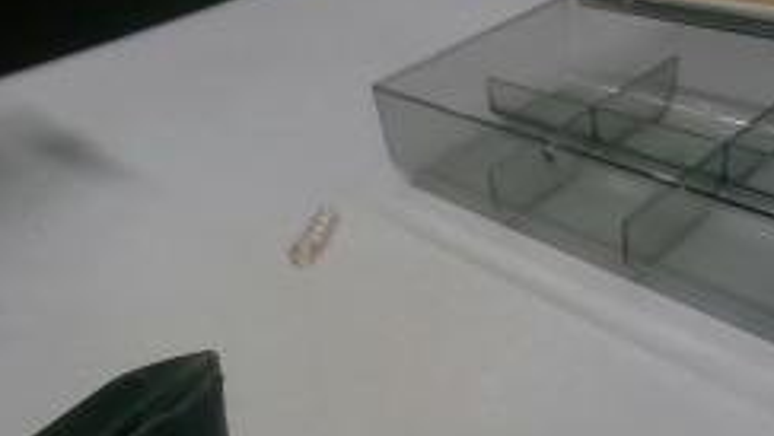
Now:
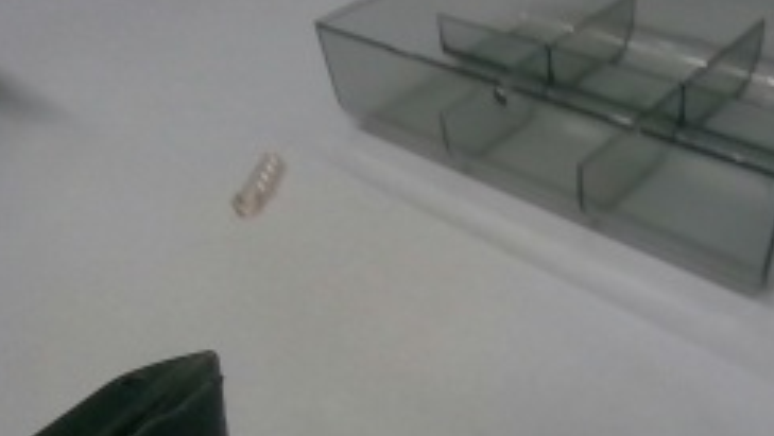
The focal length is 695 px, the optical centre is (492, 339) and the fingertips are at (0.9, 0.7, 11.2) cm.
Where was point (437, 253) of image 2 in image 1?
[483, 302]
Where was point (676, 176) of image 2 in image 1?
[720, 232]
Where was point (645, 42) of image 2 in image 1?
[686, 104]
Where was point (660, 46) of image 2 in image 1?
[702, 107]
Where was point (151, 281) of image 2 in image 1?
[205, 326]
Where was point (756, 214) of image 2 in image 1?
out of view
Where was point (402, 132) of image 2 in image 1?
[452, 187]
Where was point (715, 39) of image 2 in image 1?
[755, 101]
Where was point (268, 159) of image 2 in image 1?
[323, 212]
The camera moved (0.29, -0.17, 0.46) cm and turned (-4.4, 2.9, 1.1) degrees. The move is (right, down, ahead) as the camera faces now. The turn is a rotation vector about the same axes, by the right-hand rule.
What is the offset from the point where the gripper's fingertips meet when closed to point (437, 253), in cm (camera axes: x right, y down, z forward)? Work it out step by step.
Match in image 1: (483, 302)
Lens distortion: small
With the camera's turn undone = (483, 302) rotated by (4.4, -2.9, -1.1) degrees = (446, 249)
Parallax in x = 446 - 437 = 9 px, too small to triangulate
Depth by eye ≈ 23.1 cm
Right of the camera = (x - centre x) · depth / focal length = (437 - 492) · 23.1 / 695 = -1.8 cm
Down from the camera = (y - centre y) · depth / focal length = (253 - 339) · 23.1 / 695 = -2.9 cm
Offset = (right, down, depth) - fingertips = (-1.8, -2.9, 23.1) - (0.9, 0.7, 11.2) = (-2.7, -3.6, 11.9) cm
Between the fingers? no
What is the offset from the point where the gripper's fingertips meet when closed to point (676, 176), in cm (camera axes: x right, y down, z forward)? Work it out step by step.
Match in image 1: (720, 232)
Lens distortion: small
With the camera's turn undone = (720, 232) rotated by (4.4, -2.9, -1.1) degrees = (682, 175)
Parallax in x = 682 - 676 = 6 px, too small to triangulate
Depth by eye ≈ 18.7 cm
Right of the camera = (x - centre x) · depth / focal length = (676 - 492) · 18.7 / 695 = 5.0 cm
Down from the camera = (y - centre y) · depth / focal length = (176 - 339) · 18.7 / 695 = -4.4 cm
Offset = (right, down, depth) - fingertips = (5.0, -4.4, 18.7) - (0.9, 0.7, 11.2) = (4.1, -5.1, 7.5) cm
Between the fingers? no
